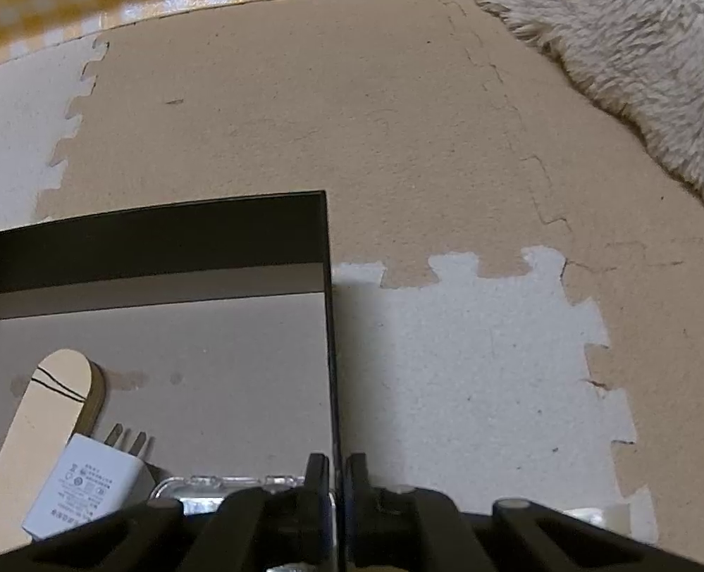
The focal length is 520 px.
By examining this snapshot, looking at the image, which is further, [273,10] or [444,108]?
[273,10]

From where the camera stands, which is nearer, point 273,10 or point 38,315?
point 38,315

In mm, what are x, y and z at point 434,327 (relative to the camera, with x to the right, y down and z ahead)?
(37, 19, 234)

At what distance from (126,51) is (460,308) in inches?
13.04

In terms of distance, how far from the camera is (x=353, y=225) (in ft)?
0.870

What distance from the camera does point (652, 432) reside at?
20.5cm

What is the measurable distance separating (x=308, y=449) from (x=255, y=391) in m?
0.034

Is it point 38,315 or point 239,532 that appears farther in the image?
point 38,315

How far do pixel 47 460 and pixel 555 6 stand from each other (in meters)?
0.396

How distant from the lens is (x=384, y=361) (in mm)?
226

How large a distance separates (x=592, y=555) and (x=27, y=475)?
8.44 inches

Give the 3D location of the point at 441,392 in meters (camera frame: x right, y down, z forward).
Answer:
(0.038, 0.045, 0.219)

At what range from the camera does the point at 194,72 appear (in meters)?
0.342

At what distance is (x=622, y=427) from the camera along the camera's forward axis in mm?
207

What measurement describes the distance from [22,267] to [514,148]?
10.67 inches

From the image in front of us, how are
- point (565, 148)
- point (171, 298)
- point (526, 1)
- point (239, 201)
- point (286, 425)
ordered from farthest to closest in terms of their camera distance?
1. point (526, 1)
2. point (565, 148)
3. point (171, 298)
4. point (286, 425)
5. point (239, 201)

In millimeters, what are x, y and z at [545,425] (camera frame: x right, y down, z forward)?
(84, 59, 210)

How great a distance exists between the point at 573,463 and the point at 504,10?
1.108ft

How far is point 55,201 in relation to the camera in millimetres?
285

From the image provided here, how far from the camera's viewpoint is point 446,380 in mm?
222

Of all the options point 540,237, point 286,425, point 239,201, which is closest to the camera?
point 239,201

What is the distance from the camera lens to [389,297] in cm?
24.3

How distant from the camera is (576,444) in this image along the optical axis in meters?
0.204
